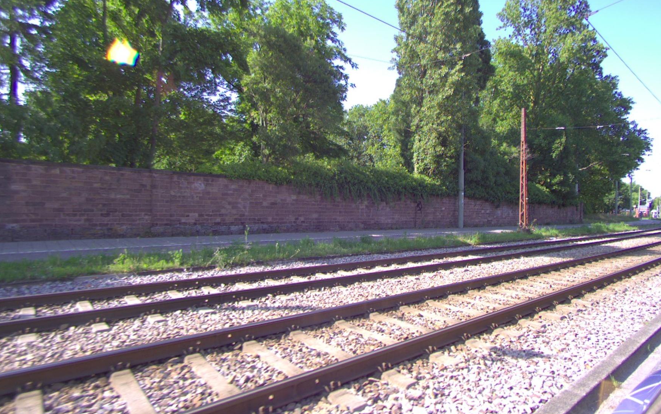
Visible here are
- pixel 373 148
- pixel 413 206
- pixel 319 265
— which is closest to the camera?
pixel 319 265

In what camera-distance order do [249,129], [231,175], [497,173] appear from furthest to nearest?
[249,129]
[497,173]
[231,175]

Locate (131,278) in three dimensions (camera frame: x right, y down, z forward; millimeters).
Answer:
(-3878, 1345, 7386)

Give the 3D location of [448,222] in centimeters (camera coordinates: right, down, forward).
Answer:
(784, 100, 2507)

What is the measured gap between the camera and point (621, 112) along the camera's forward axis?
43.0 metres

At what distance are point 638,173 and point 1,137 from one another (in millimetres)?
58859

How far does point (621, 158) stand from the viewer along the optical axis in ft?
142

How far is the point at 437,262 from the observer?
34.5 feet

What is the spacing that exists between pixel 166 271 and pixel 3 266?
281 centimetres

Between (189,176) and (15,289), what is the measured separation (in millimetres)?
8328

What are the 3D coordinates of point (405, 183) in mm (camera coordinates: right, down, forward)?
(4310, -1270, 21697)

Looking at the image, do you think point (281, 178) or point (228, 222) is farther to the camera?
point (281, 178)

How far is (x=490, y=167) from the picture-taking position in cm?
2744

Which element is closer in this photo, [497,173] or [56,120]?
[56,120]

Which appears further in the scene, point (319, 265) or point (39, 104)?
point (39, 104)

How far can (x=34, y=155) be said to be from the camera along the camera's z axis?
12.1 meters

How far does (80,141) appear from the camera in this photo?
11.8 meters

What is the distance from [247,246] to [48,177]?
6.68m

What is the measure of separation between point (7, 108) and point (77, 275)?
7007 millimetres

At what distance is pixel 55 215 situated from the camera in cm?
1173

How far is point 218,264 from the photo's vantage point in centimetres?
882

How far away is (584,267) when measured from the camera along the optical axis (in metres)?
9.93

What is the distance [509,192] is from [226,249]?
85.4ft
